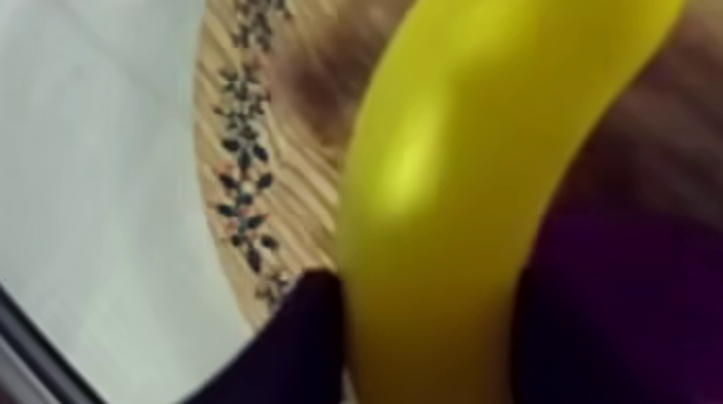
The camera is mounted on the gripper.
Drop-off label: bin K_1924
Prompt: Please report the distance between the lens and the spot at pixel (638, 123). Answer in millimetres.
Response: 246 millimetres.

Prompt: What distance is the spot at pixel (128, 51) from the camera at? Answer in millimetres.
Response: 308 millimetres.

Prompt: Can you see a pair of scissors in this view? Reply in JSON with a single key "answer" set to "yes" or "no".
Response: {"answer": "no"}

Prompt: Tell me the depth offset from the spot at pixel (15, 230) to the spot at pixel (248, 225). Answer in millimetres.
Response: -63 millimetres.

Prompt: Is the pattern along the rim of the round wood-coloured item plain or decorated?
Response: Decorated with dark leaf shapes

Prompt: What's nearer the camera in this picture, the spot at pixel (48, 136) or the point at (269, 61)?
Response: The point at (269, 61).

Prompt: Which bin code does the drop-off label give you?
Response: K_1924

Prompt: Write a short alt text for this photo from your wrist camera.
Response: Close-up of a curved yellow object between dark gripper fingers

